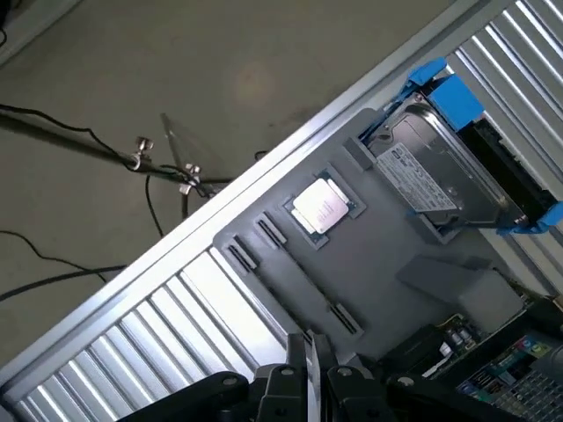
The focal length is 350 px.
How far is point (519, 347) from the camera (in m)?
0.313
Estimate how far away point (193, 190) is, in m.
0.900
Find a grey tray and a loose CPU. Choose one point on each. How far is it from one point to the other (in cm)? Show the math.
Grey tray: at (388, 263), depth ≈ 33.4 cm
Loose CPU: at (321, 208), depth ≈ 32.4 cm
Difference in the image plane ≈ 8.4 cm
Depth difference = 33.4 − 32.4 = 1.0 cm
Distance = √(difference in the image plane² + depth difference²) = √(8.4² + 1.0²) = 8.5 cm
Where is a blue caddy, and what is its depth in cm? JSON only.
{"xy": [441, 170], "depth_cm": 22.1}
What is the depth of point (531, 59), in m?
0.347
